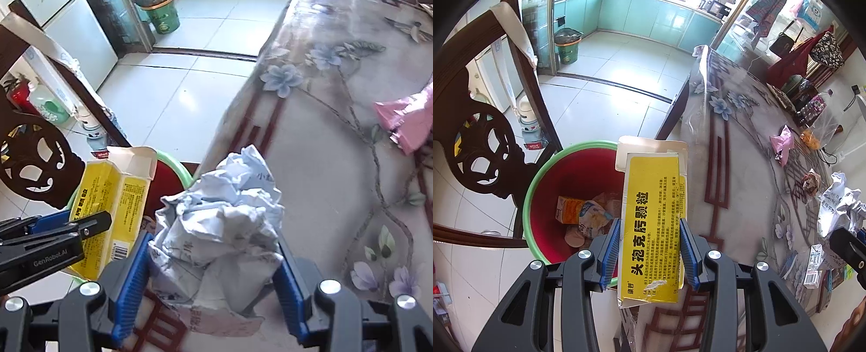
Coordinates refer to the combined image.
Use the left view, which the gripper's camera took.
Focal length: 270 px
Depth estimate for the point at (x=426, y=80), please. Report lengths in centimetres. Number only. 30.8
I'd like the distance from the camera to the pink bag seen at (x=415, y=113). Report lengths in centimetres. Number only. 25.6
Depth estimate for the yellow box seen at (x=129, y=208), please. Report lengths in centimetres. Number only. 25.4
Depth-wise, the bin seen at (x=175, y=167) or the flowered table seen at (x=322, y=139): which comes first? flowered table
